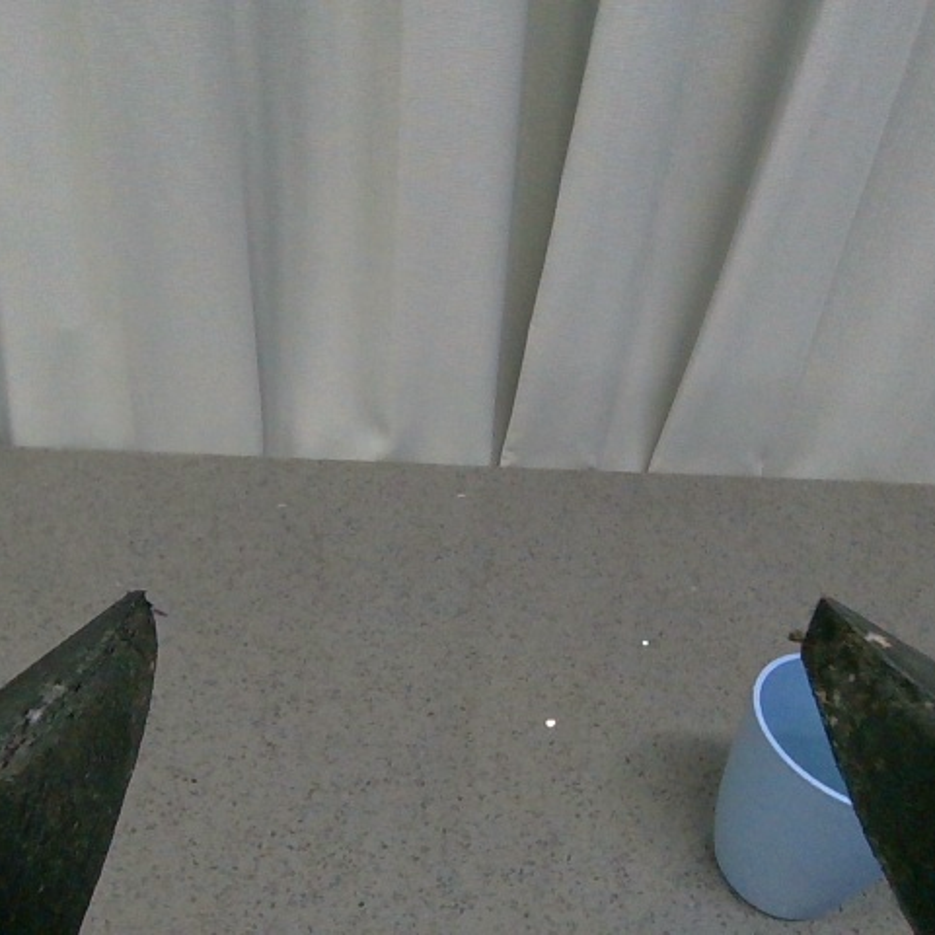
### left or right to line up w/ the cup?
right

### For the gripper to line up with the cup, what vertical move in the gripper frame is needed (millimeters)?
245 down

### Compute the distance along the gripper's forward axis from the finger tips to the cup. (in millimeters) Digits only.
121

